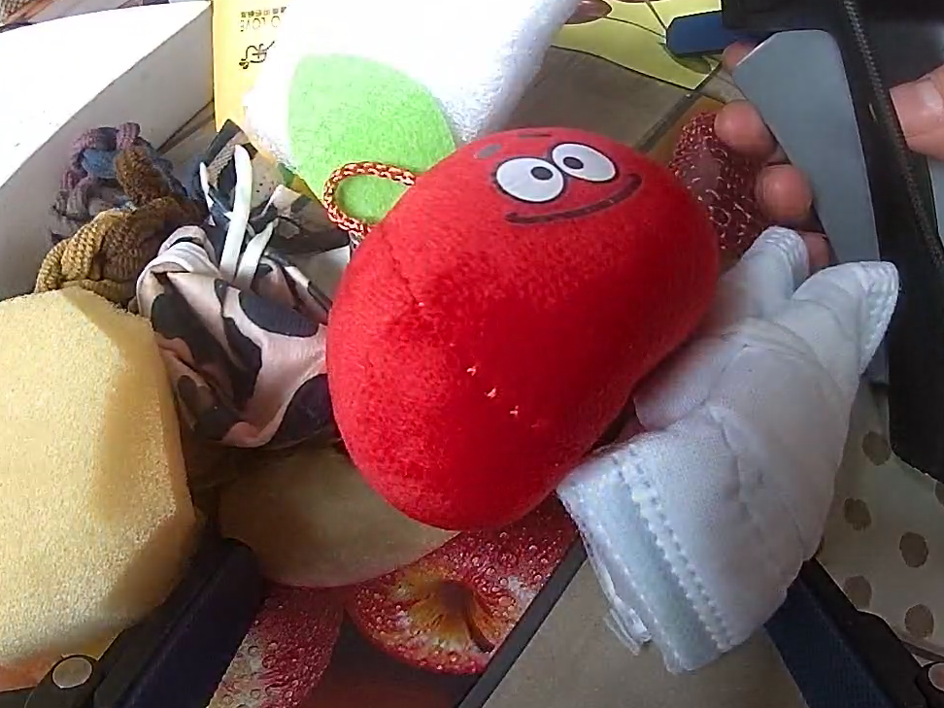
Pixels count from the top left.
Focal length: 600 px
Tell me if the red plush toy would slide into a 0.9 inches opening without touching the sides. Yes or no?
no

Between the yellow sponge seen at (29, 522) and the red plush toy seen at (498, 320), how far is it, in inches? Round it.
3

